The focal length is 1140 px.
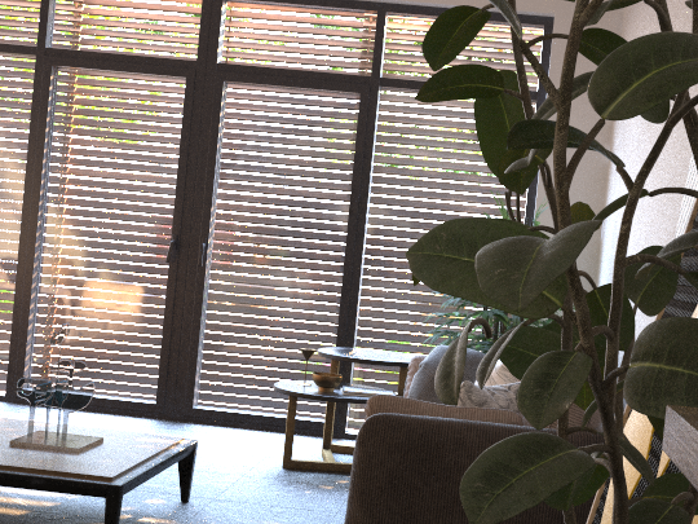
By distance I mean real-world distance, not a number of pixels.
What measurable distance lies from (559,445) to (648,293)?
937 millimetres

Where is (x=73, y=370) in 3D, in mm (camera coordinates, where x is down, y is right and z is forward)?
(467, -1180, 5002)

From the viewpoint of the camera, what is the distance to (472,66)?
69.1 inches

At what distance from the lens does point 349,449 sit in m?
7.10

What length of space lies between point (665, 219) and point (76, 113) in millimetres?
4788

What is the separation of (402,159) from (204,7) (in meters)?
1.67

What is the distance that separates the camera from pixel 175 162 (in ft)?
25.9

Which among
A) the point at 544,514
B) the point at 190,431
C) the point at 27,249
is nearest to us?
the point at 544,514

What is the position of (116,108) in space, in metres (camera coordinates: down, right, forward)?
(-1.04, -1.57, 7.94)

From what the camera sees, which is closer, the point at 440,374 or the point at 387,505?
the point at 440,374

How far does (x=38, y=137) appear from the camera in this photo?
7928mm

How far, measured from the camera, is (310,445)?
23.9 ft

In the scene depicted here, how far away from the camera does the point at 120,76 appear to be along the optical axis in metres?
7.93

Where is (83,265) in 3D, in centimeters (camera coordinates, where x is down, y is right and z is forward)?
(3, -181, 797)

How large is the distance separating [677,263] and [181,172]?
6011mm

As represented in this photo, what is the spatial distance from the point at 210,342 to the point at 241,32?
2.10 meters

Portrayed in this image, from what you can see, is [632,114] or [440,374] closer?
[632,114]

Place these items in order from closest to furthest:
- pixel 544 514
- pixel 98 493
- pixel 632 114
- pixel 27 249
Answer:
pixel 632 114, pixel 544 514, pixel 98 493, pixel 27 249

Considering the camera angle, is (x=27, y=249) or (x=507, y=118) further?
(x=27, y=249)

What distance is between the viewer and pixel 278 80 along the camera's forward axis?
7.71 meters

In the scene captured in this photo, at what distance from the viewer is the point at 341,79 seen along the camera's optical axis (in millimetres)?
7663

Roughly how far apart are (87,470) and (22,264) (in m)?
3.69

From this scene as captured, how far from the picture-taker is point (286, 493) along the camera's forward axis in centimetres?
584
